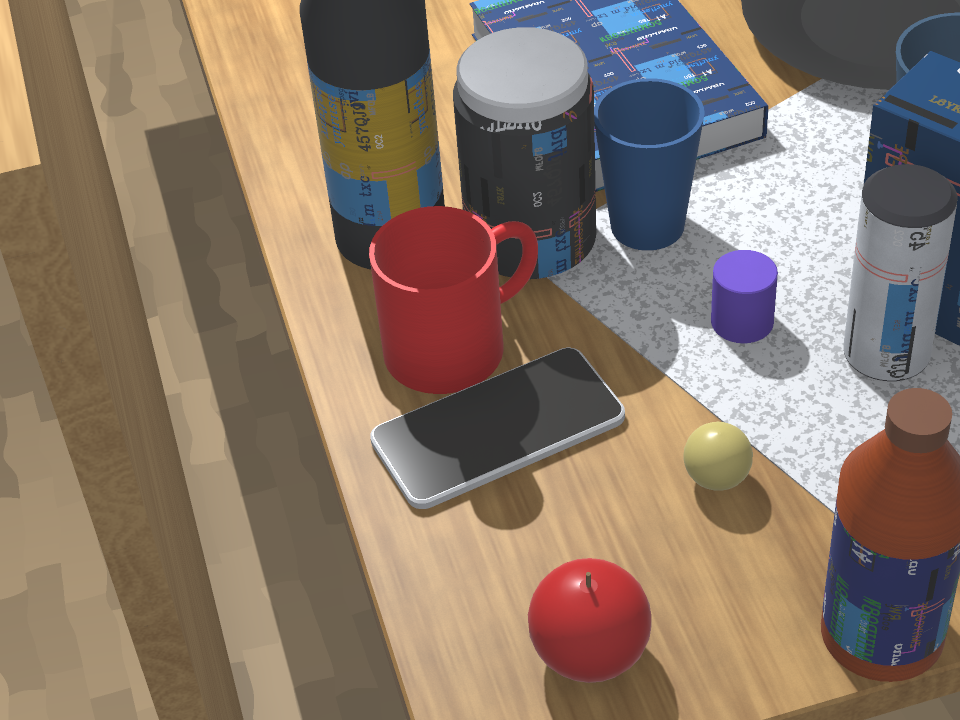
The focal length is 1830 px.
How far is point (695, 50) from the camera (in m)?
1.307
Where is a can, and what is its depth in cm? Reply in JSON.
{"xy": [898, 271], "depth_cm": 104.5}
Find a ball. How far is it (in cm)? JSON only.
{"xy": [718, 456], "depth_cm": 103.8}
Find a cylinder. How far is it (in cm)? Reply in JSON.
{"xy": [743, 296], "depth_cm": 111.4}
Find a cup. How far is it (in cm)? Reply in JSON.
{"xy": [648, 171], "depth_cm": 114.9}
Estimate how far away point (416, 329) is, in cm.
109.4
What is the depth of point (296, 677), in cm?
176.8
